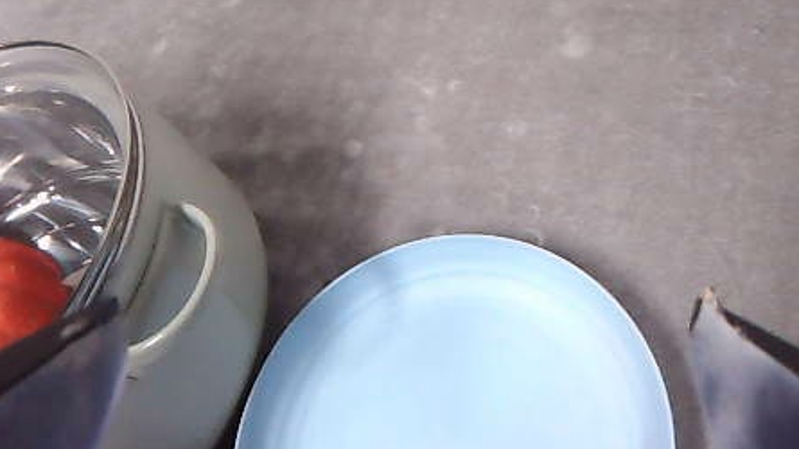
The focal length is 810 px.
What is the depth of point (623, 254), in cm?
39.7
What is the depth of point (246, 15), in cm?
59.7
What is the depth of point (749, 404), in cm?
9.5
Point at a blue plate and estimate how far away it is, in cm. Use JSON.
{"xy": [478, 435], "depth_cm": 9.3}
